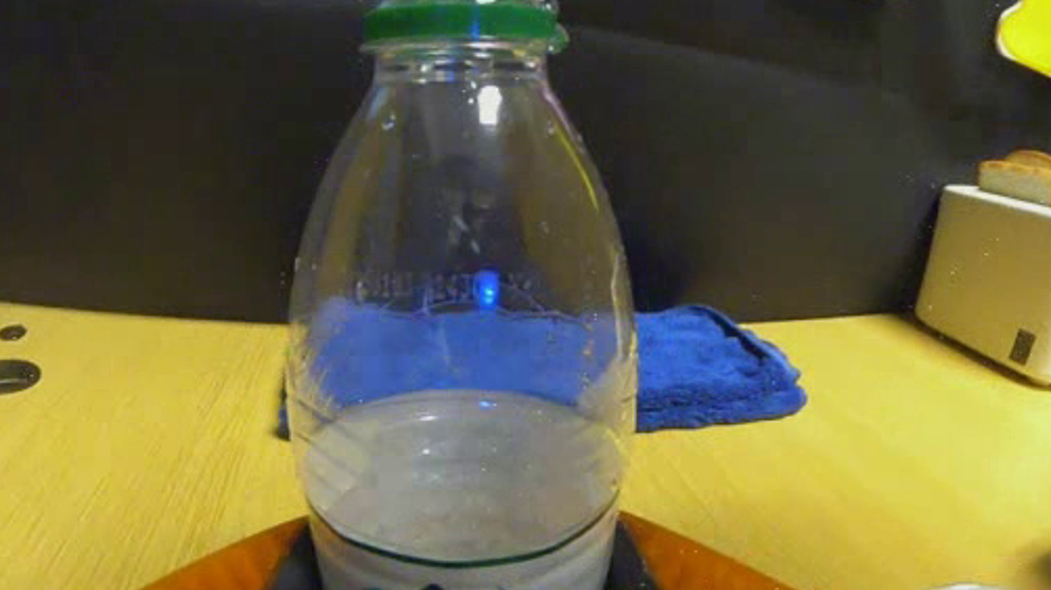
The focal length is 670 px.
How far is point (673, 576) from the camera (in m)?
0.10
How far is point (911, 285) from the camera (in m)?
0.54
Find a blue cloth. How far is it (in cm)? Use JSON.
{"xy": [721, 379], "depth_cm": 39.0}
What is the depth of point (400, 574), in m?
0.09
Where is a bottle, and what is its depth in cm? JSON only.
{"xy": [459, 302], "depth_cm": 9.2}
